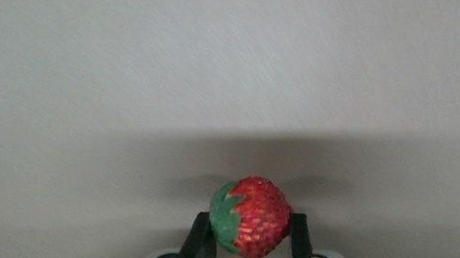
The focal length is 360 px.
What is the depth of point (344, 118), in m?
0.173
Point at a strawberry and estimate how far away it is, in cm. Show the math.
Pixel: (252, 217)
Edges: (221, 188), (278, 245)
Apparent span = √((278 − 221)² + (245 − 188)²) = 81 px
True span ≈ 3.2 cm
Distance = focal length × true span / apparent span = 360 × 3.2 / 81 = 14.2 cm
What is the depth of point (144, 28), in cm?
17.2
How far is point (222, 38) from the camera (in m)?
0.172
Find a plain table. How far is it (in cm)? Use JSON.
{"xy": [271, 12], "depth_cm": 17.3}
